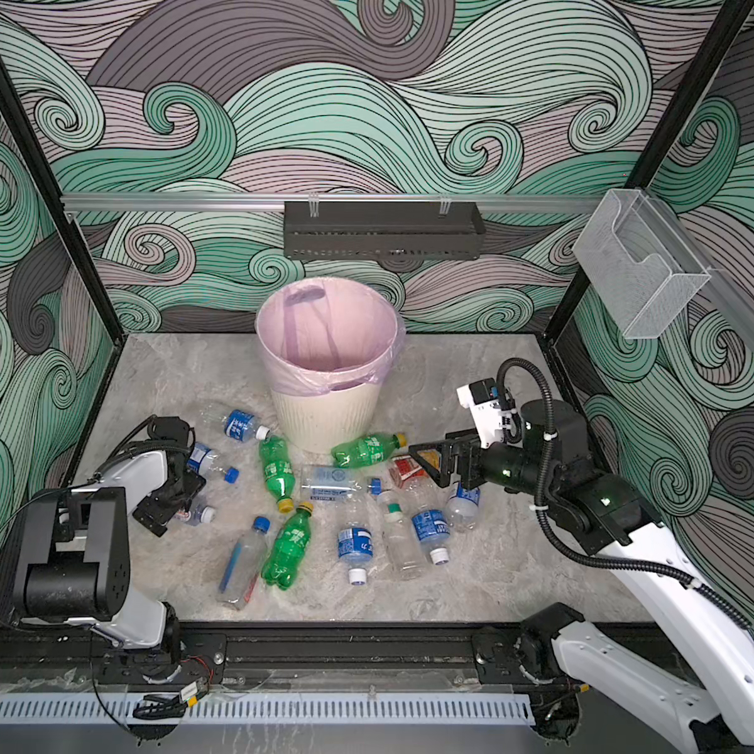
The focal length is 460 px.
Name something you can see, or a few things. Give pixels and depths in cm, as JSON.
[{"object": "clear bottle green cap", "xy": [404, 551], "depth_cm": 86.9}, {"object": "green soda bottle", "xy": [291, 545], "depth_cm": 81.6}, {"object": "clear bottle blue red insert", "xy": [239, 576], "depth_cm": 83.5}, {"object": "black base rail", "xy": [9, 655], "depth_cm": 77.2}, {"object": "pink plastic bin liner", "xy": [316, 335], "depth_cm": 102.3}, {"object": "cream ribbed waste bin", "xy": [315, 424], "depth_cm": 90.5}]
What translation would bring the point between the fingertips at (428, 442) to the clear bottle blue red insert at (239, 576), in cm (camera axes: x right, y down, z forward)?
-31.6, 26.3, 12.0
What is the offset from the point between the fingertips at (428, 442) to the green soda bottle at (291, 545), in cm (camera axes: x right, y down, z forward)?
-22.1, 20.0, 10.1
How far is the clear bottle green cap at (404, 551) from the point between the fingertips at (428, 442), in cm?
27.9
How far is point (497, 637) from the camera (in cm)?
76.3
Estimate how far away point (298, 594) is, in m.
0.819
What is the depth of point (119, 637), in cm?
57.2
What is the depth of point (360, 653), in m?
0.767
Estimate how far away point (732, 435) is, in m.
0.745
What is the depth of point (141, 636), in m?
0.596
